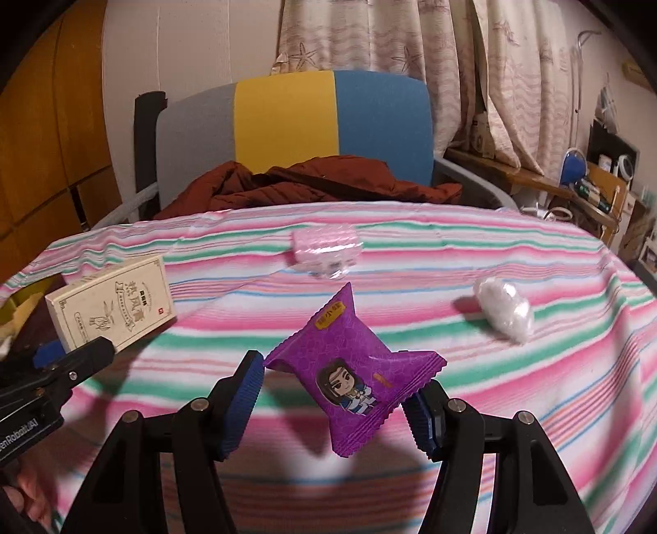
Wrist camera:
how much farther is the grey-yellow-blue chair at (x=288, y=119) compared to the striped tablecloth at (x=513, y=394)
60 centimeters.
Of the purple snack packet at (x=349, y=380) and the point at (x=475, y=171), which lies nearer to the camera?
The purple snack packet at (x=349, y=380).
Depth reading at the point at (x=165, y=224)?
36 centimeters.
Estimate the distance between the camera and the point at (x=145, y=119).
71 centimeters.
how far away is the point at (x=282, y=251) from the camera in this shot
27 centimeters.
